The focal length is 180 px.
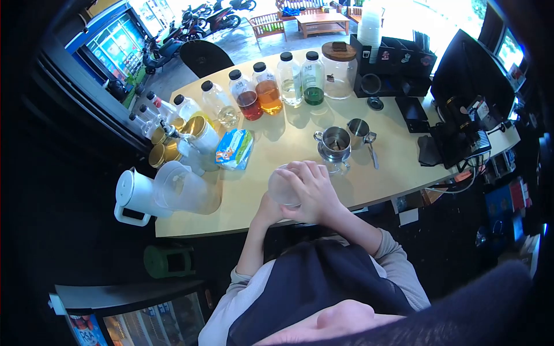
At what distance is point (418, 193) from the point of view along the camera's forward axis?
3.156 ft

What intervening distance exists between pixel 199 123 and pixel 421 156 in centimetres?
81.4

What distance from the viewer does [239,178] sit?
624mm

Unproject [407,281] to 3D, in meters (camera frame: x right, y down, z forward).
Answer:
(0.233, 0.188, 0.221)

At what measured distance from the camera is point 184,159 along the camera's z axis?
52.5 centimetres

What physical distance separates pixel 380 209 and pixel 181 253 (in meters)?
1.728

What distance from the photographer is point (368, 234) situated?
0.347 meters

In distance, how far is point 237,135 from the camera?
1.948ft

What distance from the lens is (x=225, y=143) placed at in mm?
597

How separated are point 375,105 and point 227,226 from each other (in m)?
0.751

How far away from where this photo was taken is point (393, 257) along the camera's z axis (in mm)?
322

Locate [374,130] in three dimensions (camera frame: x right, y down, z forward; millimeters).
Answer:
(351, -181, 581)

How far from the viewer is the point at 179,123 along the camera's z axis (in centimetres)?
55.0

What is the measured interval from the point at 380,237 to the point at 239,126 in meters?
0.628

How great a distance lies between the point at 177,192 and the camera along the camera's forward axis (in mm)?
491

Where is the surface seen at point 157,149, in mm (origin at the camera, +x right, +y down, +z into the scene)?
(-434, -102, 512)

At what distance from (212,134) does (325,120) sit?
0.417 meters
